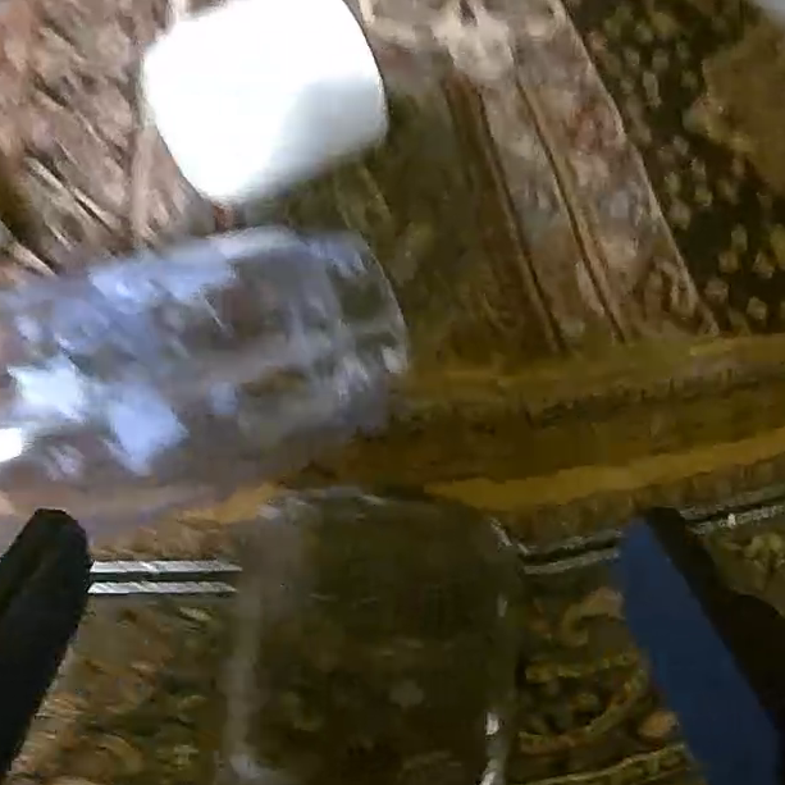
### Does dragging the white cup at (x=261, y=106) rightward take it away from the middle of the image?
no

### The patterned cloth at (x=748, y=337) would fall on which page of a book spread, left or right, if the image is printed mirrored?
left

